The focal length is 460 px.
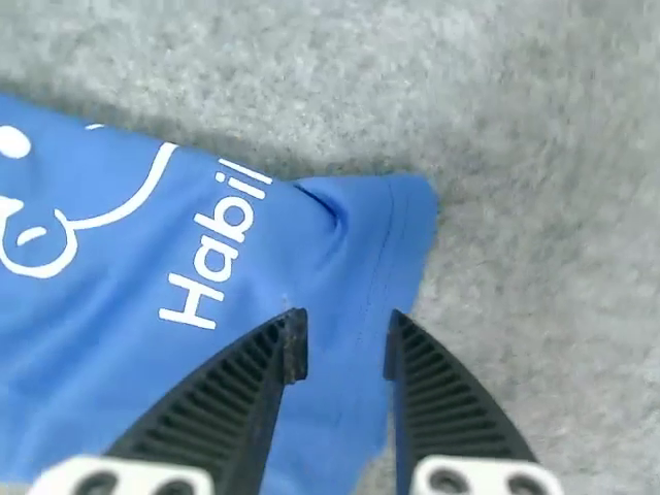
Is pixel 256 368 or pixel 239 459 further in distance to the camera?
pixel 256 368

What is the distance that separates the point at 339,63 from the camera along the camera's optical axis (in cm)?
17.3

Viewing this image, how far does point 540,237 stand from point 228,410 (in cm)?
15.1

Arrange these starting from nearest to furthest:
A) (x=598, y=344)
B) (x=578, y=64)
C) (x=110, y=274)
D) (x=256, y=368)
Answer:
1. (x=256, y=368)
2. (x=110, y=274)
3. (x=578, y=64)
4. (x=598, y=344)

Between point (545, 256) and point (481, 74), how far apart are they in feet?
0.258

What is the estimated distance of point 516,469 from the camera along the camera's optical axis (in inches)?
2.96

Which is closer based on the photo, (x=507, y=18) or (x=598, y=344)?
(x=507, y=18)

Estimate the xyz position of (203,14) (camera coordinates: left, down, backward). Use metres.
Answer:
(0.049, -0.083, -0.166)

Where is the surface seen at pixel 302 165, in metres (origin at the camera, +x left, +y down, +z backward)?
(0.015, -0.032, -0.180)

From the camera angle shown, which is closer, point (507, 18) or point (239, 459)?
point (239, 459)

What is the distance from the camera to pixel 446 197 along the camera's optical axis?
0.187 meters

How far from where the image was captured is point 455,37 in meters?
0.174

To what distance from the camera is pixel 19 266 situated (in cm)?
15.2

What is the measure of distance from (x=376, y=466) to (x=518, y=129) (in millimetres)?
157

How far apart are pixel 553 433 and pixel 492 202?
113mm

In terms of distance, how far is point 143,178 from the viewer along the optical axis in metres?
0.154

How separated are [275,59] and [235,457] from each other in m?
0.139

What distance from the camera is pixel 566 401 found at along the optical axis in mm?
211

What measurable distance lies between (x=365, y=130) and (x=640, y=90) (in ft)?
0.363

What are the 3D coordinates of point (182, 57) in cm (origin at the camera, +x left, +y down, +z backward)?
(5.7, -6.9, -16.8)

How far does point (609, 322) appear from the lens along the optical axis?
204mm

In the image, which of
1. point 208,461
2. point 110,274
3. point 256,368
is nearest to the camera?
point 208,461

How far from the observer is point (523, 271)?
0.196 meters
